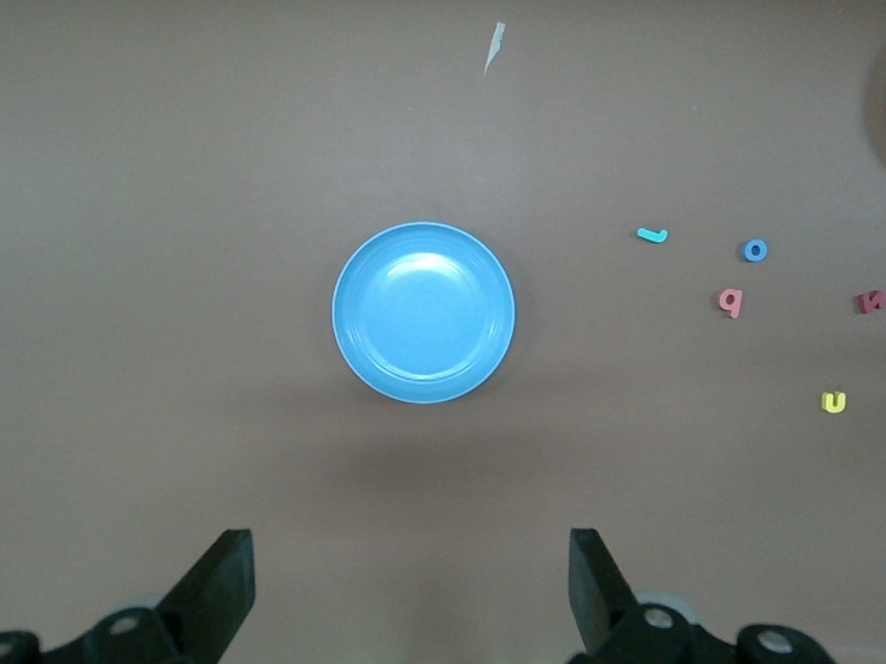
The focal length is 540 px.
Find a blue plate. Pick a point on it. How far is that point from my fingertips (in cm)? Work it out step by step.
Where the fingertips would meet: at (413, 540), depth: about 16.4 cm
Blue plate: at (422, 300), depth: about 59.7 cm
Ahead = object depth - fingertip depth = 59.7 - 16.4 = 43.3 cm
Right of the fingertips: about -1.7 cm
Down from the fingertips: about -10.4 cm
Straight-line distance = sqrt(ahead^2 + right^2 + down^2) = sqrt(43.3^2 + (-1.7)^2 + (-10.4)^2) = 44.6 cm
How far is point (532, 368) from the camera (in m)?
0.62
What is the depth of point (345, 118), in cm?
57.2
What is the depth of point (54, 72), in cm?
55.7
